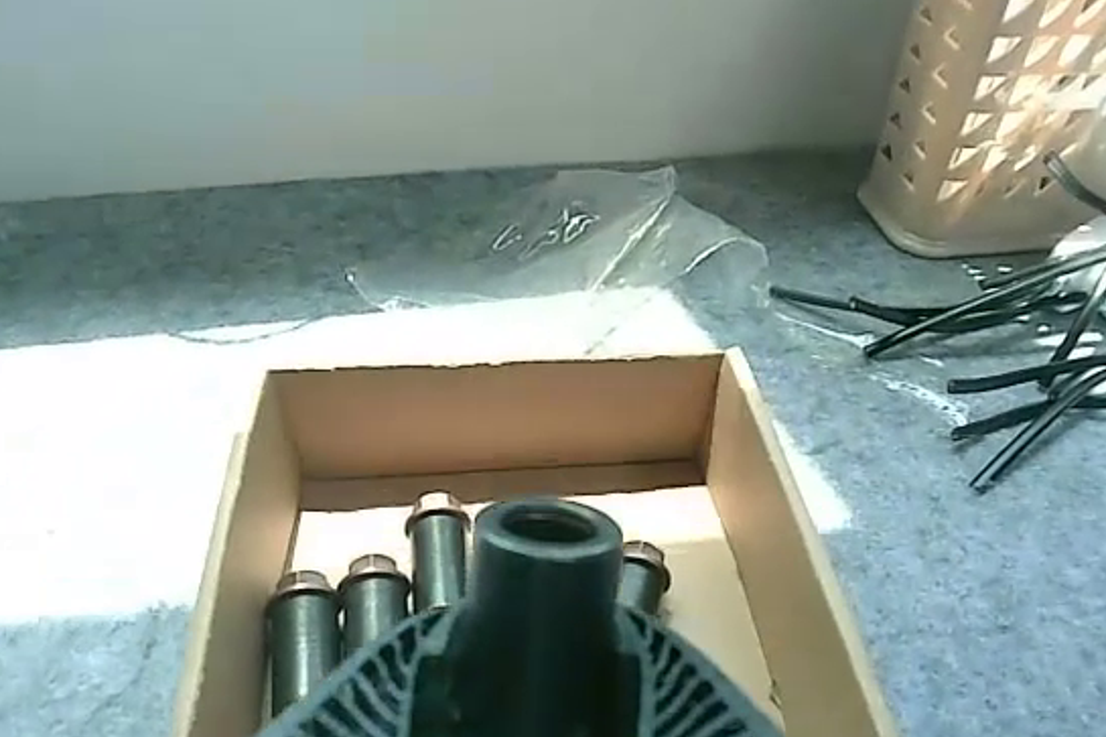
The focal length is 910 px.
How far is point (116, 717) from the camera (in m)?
0.245
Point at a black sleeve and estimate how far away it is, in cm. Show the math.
Pixel: (528, 577)
Edges: (447, 645), (615, 660)
Apparent size = √((615 − 447)² + (660 − 645)²) = 169 px
Real size ≈ 2.1 cm
Depth = focal length × real size / apparent size = 910 × 2.1 / 169 = 11.3 cm
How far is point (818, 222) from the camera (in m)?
0.457
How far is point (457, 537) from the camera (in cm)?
27.4
